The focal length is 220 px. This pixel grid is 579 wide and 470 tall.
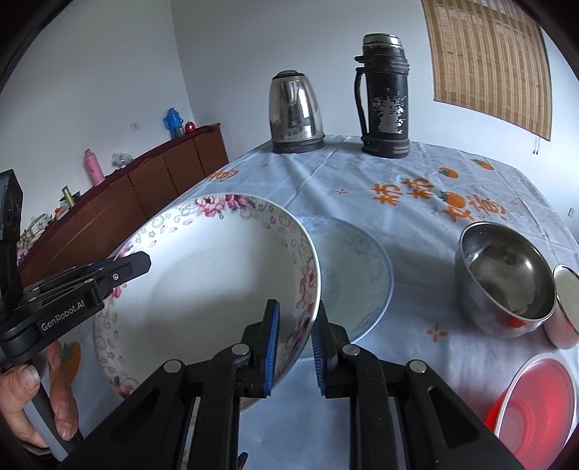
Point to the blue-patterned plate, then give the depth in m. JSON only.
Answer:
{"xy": [362, 274], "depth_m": 0.211}

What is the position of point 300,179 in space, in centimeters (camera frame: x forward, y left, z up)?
(42.9, -1.7, 13.8)

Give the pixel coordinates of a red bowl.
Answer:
[536, 397]

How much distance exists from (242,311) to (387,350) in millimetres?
121

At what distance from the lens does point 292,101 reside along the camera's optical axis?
497 millimetres

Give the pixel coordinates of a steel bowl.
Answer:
(506, 278)

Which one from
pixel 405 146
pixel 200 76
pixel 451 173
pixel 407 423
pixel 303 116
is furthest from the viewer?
pixel 200 76

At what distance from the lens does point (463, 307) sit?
151mm

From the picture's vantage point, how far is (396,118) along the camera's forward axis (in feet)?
1.372

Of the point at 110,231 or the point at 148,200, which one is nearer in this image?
the point at 110,231

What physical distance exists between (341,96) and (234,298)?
1.870 metres

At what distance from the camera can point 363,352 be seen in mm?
74

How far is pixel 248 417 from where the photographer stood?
5.20 inches

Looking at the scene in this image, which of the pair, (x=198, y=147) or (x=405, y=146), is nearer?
(x=405, y=146)

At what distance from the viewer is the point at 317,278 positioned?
0.383 feet

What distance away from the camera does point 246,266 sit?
0.540 ft

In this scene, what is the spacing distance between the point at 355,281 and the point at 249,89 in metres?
2.245

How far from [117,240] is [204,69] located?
197.5 cm

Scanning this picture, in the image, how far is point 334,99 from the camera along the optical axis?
4.922 ft

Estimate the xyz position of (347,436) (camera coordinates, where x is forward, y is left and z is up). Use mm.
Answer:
(112, -39, -133)
